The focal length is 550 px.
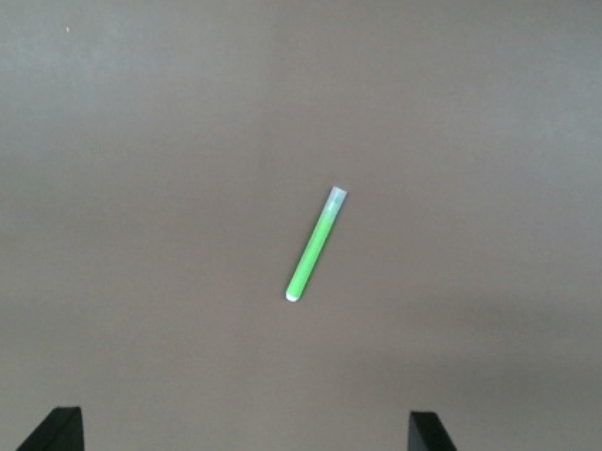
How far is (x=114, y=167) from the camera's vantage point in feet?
1.928

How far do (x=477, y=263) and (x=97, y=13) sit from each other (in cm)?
48.4

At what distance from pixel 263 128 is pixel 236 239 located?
12.3 cm

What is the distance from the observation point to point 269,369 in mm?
621

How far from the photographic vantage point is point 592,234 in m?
0.602

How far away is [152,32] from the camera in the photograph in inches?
22.38

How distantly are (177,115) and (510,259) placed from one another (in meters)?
0.392

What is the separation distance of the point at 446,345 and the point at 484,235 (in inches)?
5.09

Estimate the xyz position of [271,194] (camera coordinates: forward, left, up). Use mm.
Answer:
(593, 32, 34)

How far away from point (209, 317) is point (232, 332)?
3.0cm

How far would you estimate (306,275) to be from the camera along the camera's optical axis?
599 mm

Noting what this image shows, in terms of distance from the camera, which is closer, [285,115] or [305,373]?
[285,115]

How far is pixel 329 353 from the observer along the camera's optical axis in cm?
61.9

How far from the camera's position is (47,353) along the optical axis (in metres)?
0.616

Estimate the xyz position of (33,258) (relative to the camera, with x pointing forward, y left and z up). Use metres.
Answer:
(0.601, 0.297, -0.036)

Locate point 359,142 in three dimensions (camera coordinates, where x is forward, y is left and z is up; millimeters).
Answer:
(586, -62, 88)

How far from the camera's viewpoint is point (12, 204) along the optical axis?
0.592m

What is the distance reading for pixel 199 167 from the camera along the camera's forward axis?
0.588 m

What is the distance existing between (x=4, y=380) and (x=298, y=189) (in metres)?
0.401

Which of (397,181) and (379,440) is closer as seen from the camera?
(397,181)
